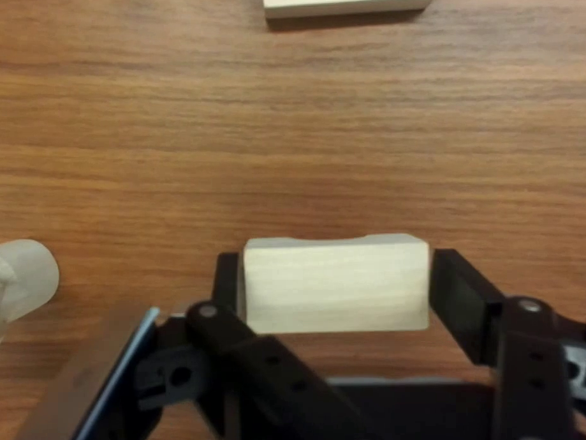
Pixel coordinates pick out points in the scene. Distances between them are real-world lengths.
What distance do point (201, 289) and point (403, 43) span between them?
12.3cm

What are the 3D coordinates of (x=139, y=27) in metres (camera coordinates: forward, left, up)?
(0.179, 0.060, 0.075)

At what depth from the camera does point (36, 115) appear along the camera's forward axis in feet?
0.596

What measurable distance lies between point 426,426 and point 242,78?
139 mm

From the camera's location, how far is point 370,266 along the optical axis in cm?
16.3

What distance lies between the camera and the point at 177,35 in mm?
179

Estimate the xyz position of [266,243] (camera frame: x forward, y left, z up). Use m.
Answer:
(0.168, 0.010, -0.009)

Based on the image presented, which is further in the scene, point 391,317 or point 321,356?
point 321,356

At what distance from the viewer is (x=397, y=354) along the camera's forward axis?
190 millimetres

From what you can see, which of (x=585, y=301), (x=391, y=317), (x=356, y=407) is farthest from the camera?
(x=585, y=301)

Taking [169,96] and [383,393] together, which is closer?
[383,393]

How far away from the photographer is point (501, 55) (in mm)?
179

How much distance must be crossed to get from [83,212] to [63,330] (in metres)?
0.051

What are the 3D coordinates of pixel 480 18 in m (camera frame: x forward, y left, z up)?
(0.177, -0.068, 0.074)

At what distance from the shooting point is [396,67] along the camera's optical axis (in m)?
0.179

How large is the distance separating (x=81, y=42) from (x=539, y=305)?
7.12 inches

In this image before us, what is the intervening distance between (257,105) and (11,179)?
0.344ft

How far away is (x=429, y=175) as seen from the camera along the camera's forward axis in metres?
0.183

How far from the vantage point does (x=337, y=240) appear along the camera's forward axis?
0.556 feet

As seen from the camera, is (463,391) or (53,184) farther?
(53,184)

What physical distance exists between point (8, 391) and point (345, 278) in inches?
6.00

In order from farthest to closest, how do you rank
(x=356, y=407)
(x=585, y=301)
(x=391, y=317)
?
1. (x=585, y=301)
2. (x=391, y=317)
3. (x=356, y=407)

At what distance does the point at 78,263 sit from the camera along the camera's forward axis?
0.187m
